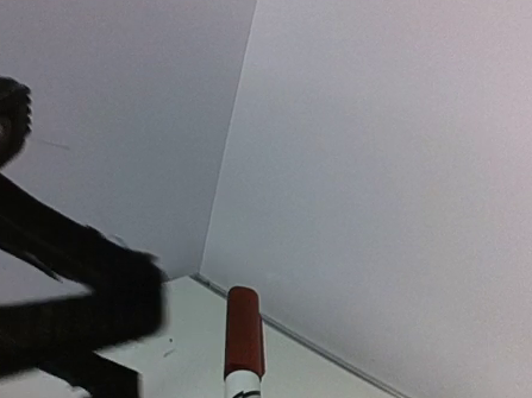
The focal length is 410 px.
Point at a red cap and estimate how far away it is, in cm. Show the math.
Position in the image: (244, 342)
Edges: (226, 331), (262, 331)
Apparent size = 262 − 226 = 36 px
Actual size ≈ 1.1 cm
Depth = focal length × actual size / apparent size = 410 × 1.1 / 36 = 12.5 cm
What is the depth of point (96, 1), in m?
0.455
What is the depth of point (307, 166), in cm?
65.8
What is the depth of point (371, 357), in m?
0.624
